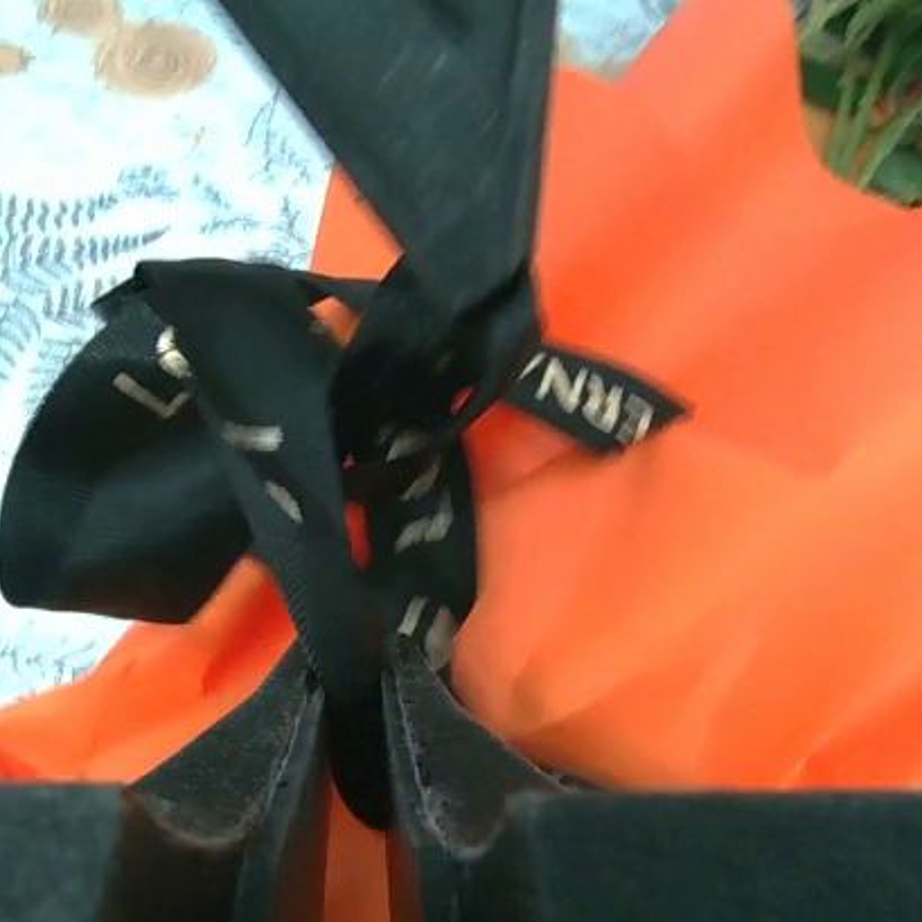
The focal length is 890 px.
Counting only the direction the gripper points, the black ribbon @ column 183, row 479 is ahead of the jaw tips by 2.4 cm.
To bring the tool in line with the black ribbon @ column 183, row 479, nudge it left.
